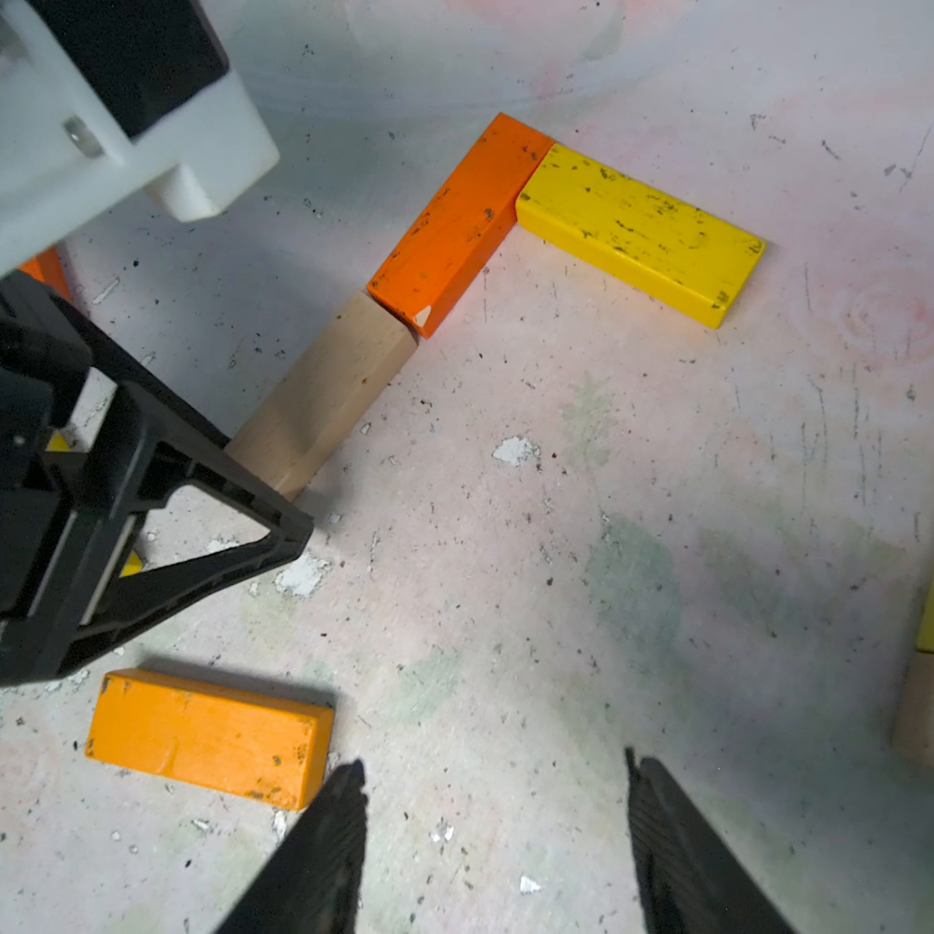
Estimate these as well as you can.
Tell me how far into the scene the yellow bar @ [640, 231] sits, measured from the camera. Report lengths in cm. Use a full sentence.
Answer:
Looking through the camera, the yellow bar @ [640, 231] is about 19.4 cm away.
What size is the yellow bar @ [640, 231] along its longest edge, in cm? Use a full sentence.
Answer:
Tip to tip, the yellow bar @ [640, 231] measures about 8.9 cm.
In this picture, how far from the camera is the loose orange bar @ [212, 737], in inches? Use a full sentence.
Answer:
The range from the camera to the loose orange bar @ [212, 737] is 7.3 in.
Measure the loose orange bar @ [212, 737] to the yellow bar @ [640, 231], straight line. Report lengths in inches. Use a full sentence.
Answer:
The distance separating the loose orange bar @ [212, 737] and the yellow bar @ [640, 231] is roughly 9.0 in.
